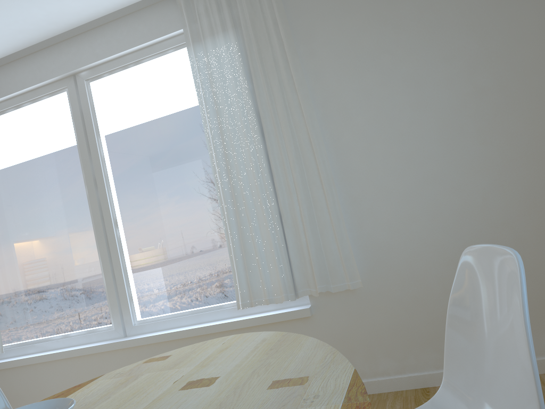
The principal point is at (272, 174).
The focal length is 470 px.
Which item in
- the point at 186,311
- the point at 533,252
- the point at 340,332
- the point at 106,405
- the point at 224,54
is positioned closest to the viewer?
the point at 106,405

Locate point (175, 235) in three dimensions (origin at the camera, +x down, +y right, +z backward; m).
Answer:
(0.41, -0.66, -3.21)

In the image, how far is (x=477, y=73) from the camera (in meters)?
2.59

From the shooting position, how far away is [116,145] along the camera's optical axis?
3.37 m

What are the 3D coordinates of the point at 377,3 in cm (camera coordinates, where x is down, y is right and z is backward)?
(-100, 61, -276)

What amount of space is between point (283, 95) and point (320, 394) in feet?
6.93

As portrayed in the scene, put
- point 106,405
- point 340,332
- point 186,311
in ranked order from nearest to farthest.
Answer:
point 106,405 → point 340,332 → point 186,311

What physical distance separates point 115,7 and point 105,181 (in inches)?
46.9

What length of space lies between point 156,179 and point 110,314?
101 cm

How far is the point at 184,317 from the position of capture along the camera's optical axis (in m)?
3.13

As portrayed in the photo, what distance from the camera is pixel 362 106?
277 centimetres

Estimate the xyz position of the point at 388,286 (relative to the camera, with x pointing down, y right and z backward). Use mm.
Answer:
(641, 663, -2697)

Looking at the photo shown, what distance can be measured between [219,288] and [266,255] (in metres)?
0.52

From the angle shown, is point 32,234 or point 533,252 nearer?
point 533,252

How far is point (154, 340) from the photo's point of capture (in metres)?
3.07

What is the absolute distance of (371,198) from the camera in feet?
8.98

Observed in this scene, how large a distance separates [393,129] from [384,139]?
2.8 inches

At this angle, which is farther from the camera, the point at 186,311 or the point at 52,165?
the point at 52,165

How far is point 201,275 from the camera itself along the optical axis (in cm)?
314

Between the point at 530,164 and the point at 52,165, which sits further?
the point at 52,165

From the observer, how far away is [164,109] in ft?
10.7

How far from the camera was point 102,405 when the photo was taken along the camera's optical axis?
3.96 feet

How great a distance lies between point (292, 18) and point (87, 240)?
2120 mm
